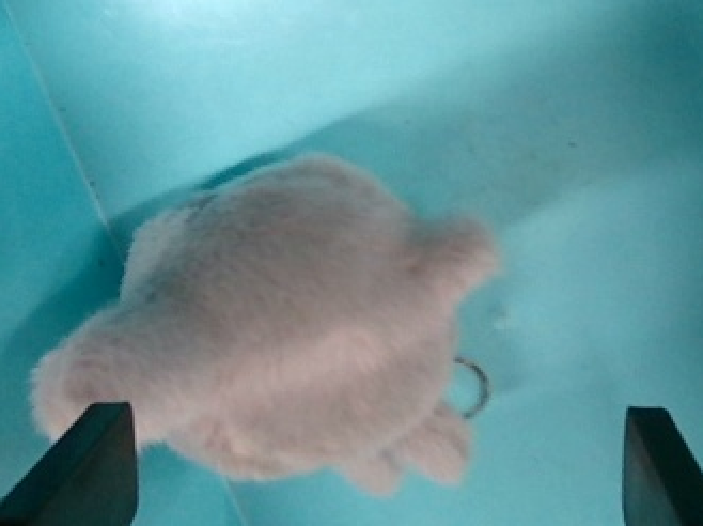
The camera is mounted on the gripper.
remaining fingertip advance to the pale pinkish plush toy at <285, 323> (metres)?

0.02 m along the approach axis.

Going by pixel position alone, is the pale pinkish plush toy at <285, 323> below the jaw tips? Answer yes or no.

No.

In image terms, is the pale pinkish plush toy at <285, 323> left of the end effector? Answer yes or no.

yes

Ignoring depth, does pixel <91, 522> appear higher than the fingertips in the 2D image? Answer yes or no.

No.

